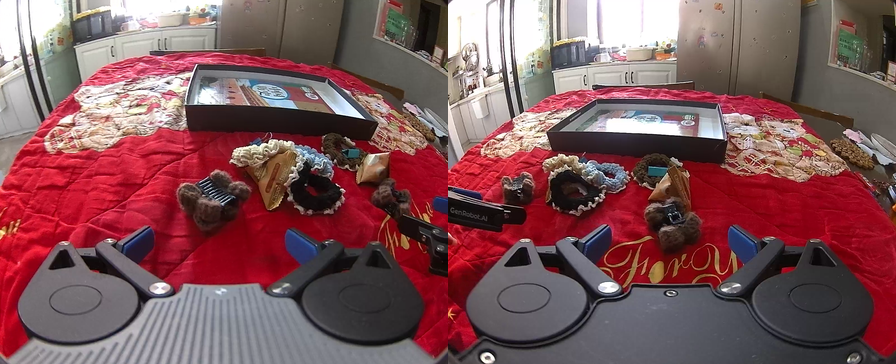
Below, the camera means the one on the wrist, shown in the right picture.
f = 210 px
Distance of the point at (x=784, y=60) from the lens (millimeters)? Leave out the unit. 1202
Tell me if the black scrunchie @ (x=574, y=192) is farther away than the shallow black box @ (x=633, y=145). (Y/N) N
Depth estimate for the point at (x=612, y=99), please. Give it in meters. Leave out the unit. 0.501
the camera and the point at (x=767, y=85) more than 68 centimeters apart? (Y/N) Y
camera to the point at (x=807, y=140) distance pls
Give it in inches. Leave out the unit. 16.2
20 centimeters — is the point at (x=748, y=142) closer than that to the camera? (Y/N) N
